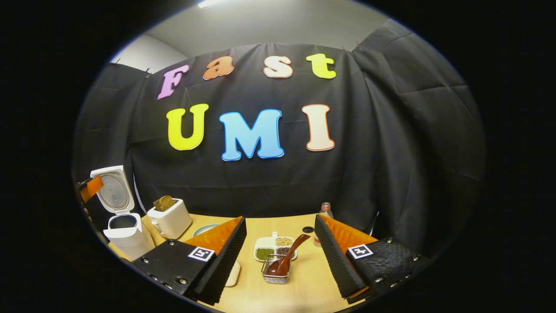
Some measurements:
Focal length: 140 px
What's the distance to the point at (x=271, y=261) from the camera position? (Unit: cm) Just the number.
34.5

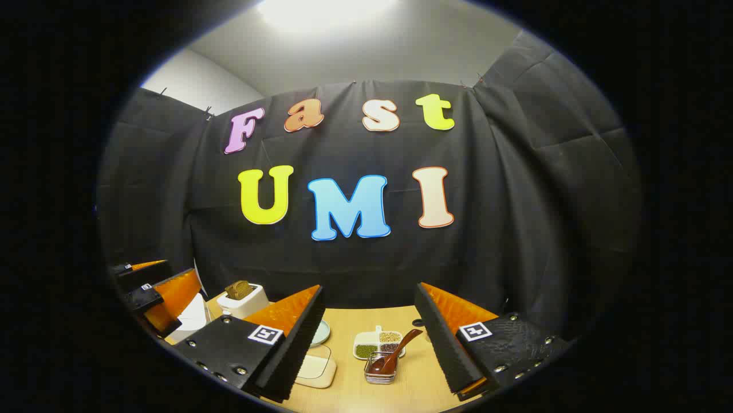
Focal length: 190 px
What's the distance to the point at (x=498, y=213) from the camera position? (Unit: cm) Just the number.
70.1

